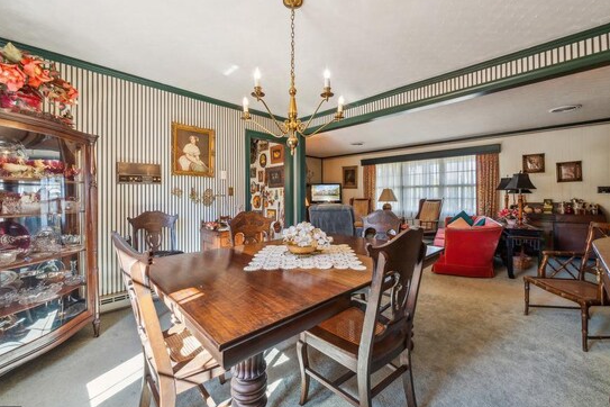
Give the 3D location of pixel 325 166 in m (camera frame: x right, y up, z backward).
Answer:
(0.68, 1.24, -8.60)

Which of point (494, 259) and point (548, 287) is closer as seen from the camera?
point (548, 287)

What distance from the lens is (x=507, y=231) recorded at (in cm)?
373

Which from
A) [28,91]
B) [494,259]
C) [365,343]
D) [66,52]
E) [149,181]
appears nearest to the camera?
[365,343]

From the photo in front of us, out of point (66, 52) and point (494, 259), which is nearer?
point (66, 52)

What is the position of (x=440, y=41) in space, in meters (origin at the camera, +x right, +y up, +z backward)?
(1.15, 1.37, -2.13)

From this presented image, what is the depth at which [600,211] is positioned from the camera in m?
4.52

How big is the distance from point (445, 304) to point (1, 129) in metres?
3.97

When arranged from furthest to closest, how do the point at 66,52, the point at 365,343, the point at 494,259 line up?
the point at 494,259, the point at 66,52, the point at 365,343

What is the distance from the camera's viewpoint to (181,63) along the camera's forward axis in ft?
8.17

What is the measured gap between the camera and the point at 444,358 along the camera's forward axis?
1.93 metres

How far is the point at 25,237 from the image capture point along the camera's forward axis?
73.2 inches

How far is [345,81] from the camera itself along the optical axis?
9.58 ft

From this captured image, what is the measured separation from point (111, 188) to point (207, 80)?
154 cm

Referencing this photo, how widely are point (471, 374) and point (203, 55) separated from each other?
3254mm

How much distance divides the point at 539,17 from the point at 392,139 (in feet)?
13.5

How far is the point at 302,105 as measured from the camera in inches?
146

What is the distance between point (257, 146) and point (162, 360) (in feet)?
14.4

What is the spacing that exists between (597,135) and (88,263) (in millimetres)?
7415

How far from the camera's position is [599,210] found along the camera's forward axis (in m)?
4.51

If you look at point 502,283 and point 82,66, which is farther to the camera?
point 502,283

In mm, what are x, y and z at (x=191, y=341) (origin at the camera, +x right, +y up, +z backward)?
(-576, -695, -1350)

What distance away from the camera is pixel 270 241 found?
230 centimetres
